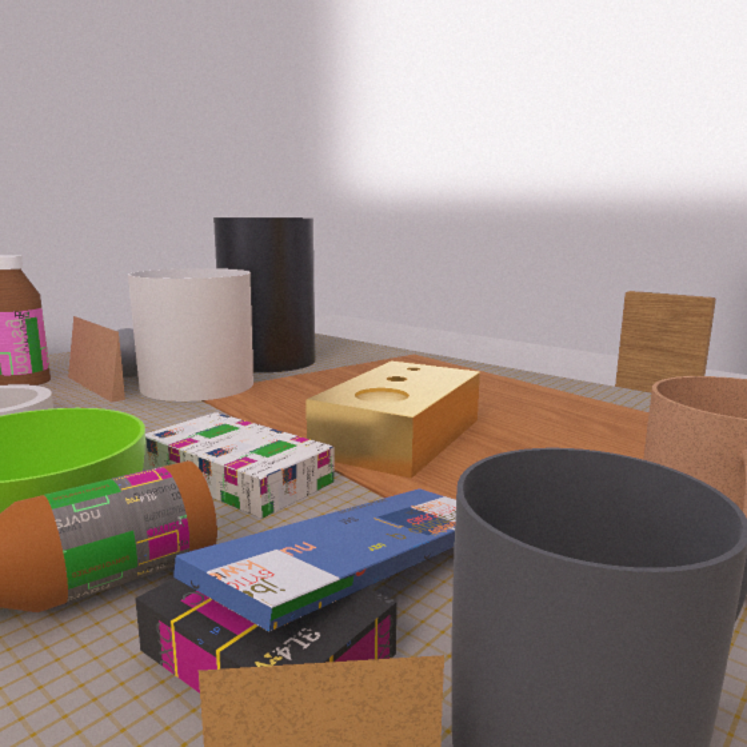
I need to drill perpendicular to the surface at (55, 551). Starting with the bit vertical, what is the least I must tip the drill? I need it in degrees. 66 deg.
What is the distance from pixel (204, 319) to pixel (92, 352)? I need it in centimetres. 15.1 centimetres.
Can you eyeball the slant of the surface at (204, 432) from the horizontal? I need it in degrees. 0 deg.
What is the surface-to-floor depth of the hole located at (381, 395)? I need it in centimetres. 0.3 centimetres.
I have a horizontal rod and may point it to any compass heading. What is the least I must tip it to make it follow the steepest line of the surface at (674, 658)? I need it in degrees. 90 deg.
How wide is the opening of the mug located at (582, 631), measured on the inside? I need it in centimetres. 8.1 centimetres.
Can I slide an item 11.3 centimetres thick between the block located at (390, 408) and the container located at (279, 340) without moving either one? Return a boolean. True
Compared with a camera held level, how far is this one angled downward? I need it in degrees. 14 deg.
